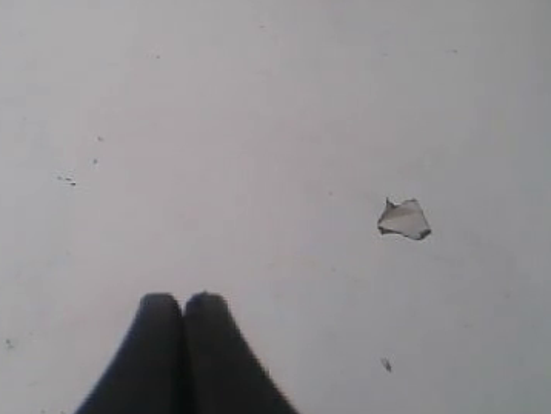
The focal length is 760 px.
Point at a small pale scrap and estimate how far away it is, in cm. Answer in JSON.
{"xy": [405, 219], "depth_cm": 31.3}
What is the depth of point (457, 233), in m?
0.308
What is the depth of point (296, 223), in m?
0.310
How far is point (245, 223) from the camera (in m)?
0.310
